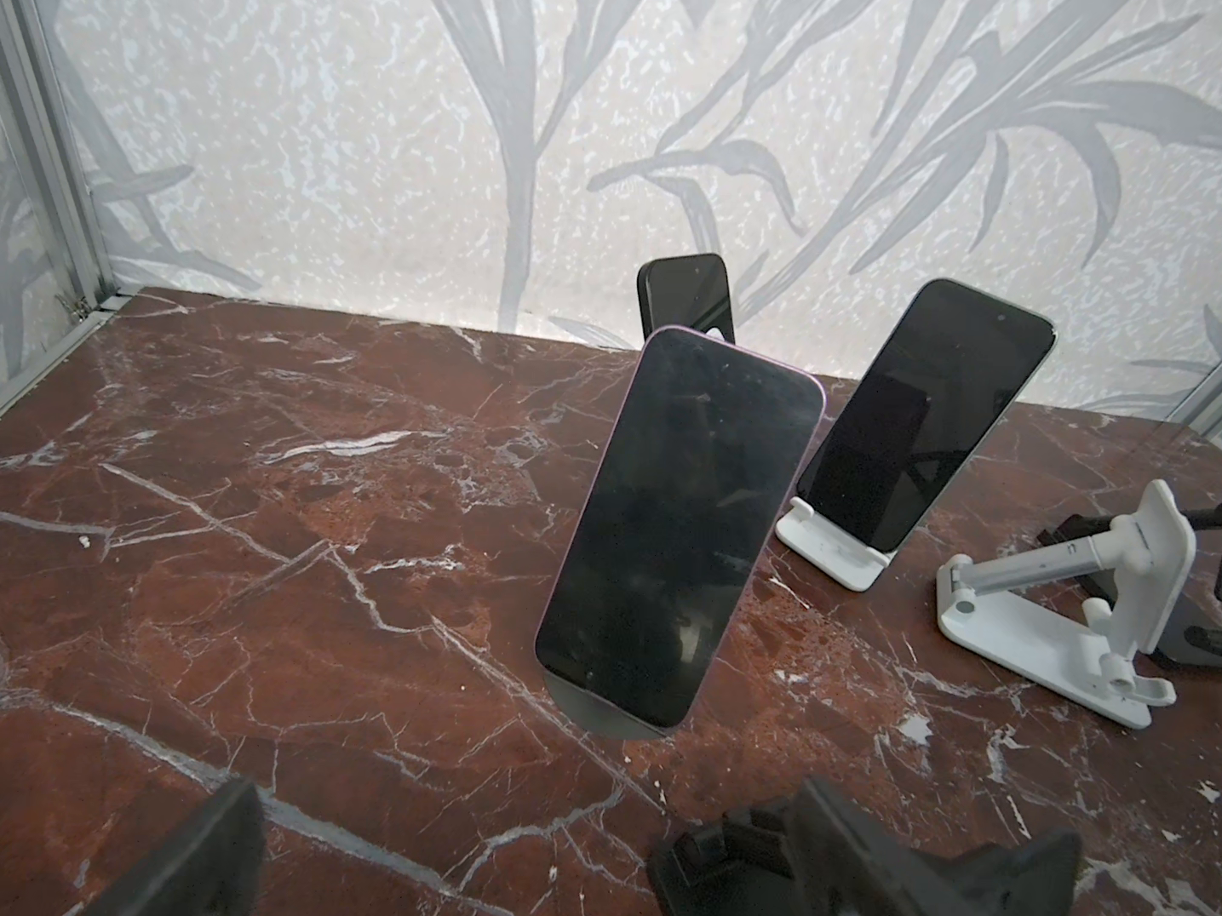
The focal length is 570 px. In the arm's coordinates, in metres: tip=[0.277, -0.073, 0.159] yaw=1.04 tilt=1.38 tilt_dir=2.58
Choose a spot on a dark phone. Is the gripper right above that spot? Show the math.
Dark phone: pixel (685, 291)
Where the gripper would land: below the image
Gap right in the image ~ 0.089 m
Gap up in the image ~ 0.265 m
Image right, in the arm's axes = (cos(yaw), sin(yaw)) = (cos(1.04), sin(1.04)) = (0.506, 0.862)
Image up, in the arm's axes = (-sin(yaw), cos(yaw)) = (-0.862, 0.506)
Move = gap right * image right + gap up * image up = 0.089 * (0.506, 0.862) + 0.265 * (-0.862, 0.506) = (-0.183, 0.211) m
Target = tip + move = (0.277, -0.073) + (-0.183, 0.211) = (0.094, 0.138) m
Distance to move = sqrt((-0.183)**2 + 0.211**2) = 0.279 m
Lined up (within 0.02 m)? 0.279 >= 0.02, so no
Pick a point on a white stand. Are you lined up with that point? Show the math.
White stand: pixel (831, 543)
Where the gripper would land: below the image
Gap right in the image ~ 0.232 m
Gap up in the image ~ 0.237 m
Image right, in the arm's axes = (cos(yaw), sin(yaw)) = (cos(1.04), sin(1.04)) = (0.506, 0.862)
Image up, in the arm's axes = (-sin(yaw), cos(yaw)) = (-0.862, 0.506)
Move = gap right * image right + gap up * image up = 0.232 * (0.506, 0.862) + 0.237 * (-0.862, 0.506) = (-0.087, 0.320) m
Target = tip + move = (0.277, -0.073) + (-0.087, 0.320) = (0.190, 0.247) m
Distance to move = sqrt((-0.087)**2 + 0.320**2) = 0.332 m
Lined up (within 0.02 m)? 0.332 >= 0.02, so no
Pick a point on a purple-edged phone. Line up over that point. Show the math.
Purple-edged phone: pixel (681, 526)
Where the gripper would land: below the image
Gap right in the image ~ 0.070 m
Gap up in the image ~ 0.127 m
Image right, in the arm's axes = (cos(yaw), sin(yaw)) = (cos(1.04), sin(1.04)) = (0.506, 0.862)
Image up, in the arm's axes = (-sin(yaw), cos(yaw)) = (-0.862, 0.506)
Move = gap right * image right + gap up * image up = 0.070 * (0.506, 0.862) + 0.127 * (-0.862, 0.506) = (-0.074, 0.125) m
Target = tip + move = (0.277, -0.073) + (-0.074, 0.125) = (0.203, 0.052) m
Distance to move = sqrt((-0.074)**2 + 0.125**2) = 0.145 m
Lined up before moving (within 0.02 m)? 0.145 >= 0.02, so no
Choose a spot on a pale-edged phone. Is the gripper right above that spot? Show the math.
Pale-edged phone: pixel (923, 420)
Where the gripper would land: below the image
Gap right in the image ~ 0.248 m
Gap up in the image ~ 0.248 m
Image right, in the arm's axes = (cos(yaw), sin(yaw)) = (cos(1.04), sin(1.04)) = (0.506, 0.862)
Image up, in the arm's axes = (-sin(yaw), cos(yaw)) = (-0.862, 0.506)
Move = gap right * image right + gap up * image up = 0.248 * (0.506, 0.862) + 0.248 * (-0.862, 0.506) = (-0.088, 0.339) m
Target = tip + move = (0.277, -0.073) + (-0.088, 0.339) = (0.189, 0.266) m
Distance to move = sqrt((-0.088)**2 + 0.339**2) = 0.350 m
Lined up (within 0.02 m)? 0.350 >= 0.02, so no
